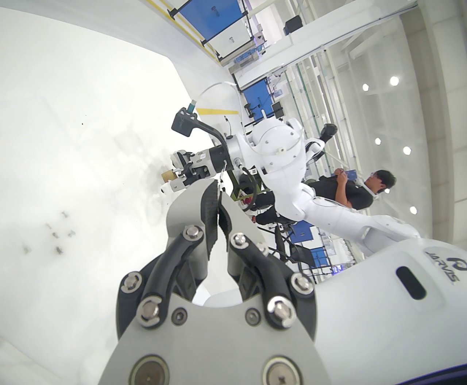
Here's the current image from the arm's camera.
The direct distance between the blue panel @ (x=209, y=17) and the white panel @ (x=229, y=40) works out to 105 centimeters.
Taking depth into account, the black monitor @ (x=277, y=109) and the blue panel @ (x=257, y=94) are 96 centimeters apart.
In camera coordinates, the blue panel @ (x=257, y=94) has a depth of 492 centimeters.
